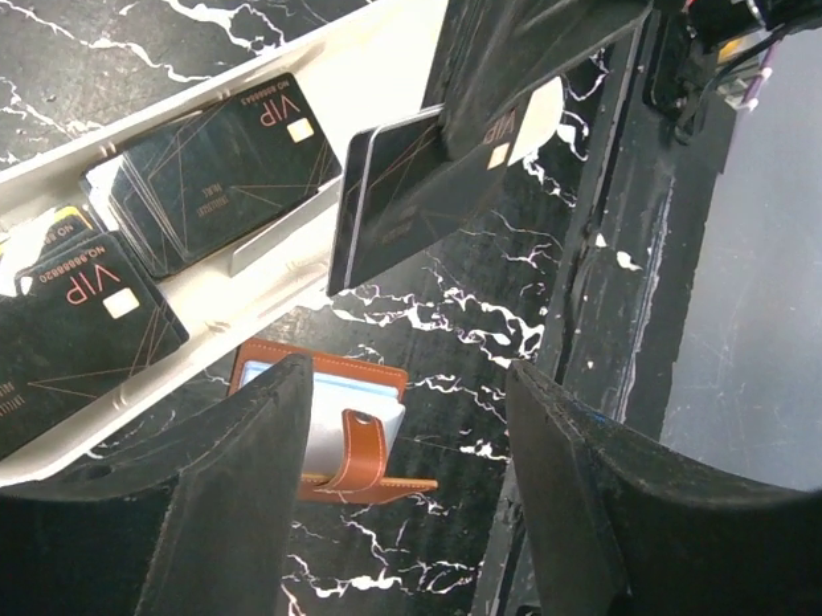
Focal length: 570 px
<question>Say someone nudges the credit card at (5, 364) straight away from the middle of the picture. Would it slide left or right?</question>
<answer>left</answer>
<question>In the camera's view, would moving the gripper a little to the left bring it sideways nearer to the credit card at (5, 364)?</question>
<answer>yes</answer>
